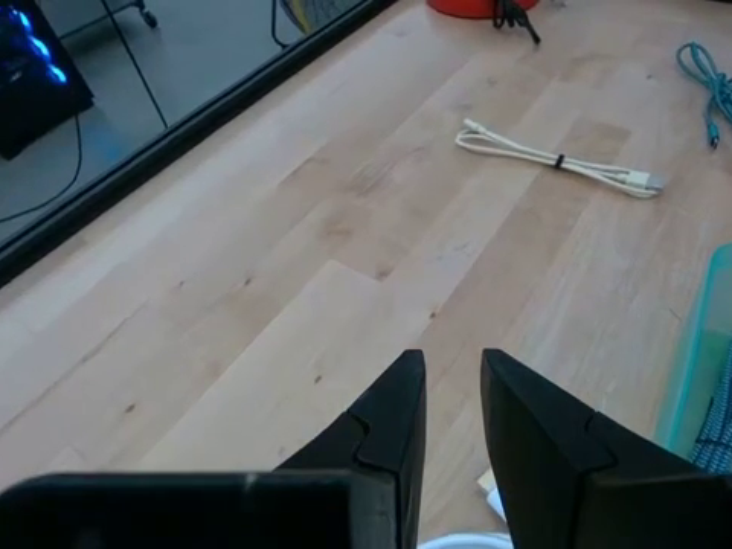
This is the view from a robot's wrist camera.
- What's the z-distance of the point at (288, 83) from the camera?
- I'd estimate 55.4 centimetres.
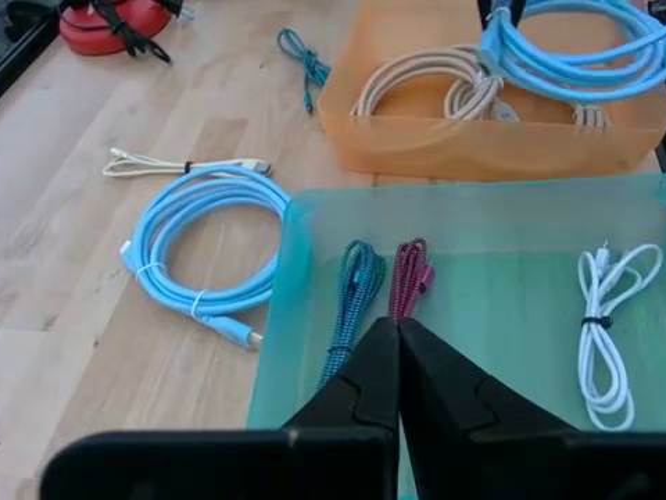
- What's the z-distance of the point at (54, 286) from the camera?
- I'd estimate 38.8 centimetres.
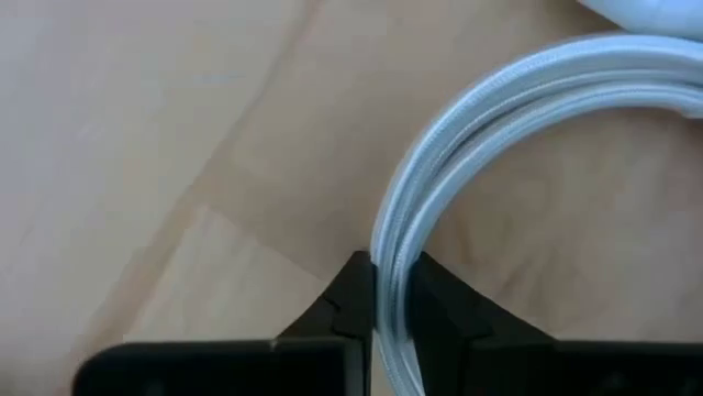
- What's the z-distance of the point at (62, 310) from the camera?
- I'd estimate 12.1 centimetres.
